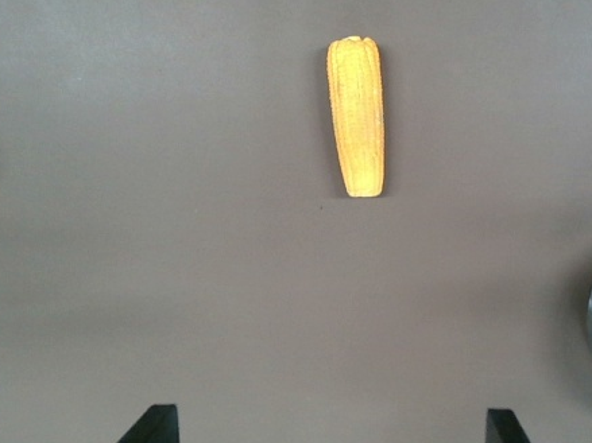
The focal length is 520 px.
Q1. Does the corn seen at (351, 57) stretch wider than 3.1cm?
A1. yep

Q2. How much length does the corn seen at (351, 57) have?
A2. about 15.1cm

